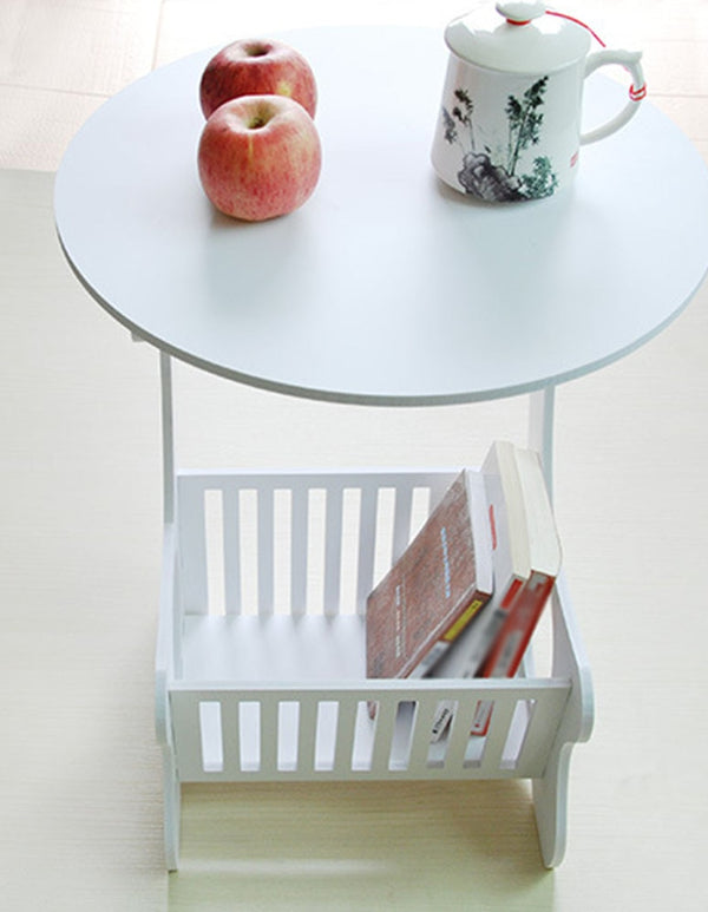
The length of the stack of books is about 0.2 m.
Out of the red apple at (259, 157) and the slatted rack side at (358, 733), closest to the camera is the red apple.
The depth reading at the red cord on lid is 1.3 m.
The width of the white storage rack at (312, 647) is 0.4 m.
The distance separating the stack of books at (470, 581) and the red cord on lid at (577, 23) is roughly 0.4 m.
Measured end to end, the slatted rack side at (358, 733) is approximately 0.3 m.
